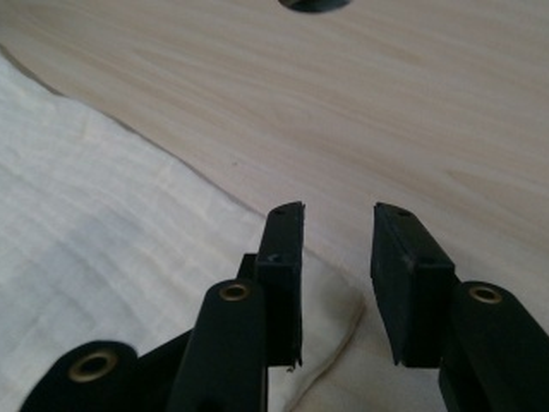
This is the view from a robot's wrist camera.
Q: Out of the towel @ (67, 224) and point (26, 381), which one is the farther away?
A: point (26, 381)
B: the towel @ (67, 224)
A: B
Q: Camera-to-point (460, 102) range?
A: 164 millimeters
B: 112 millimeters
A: A
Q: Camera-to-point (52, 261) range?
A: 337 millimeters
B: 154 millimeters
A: B
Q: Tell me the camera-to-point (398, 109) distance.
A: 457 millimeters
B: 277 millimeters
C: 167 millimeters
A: C
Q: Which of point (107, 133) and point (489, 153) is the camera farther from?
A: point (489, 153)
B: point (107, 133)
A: B
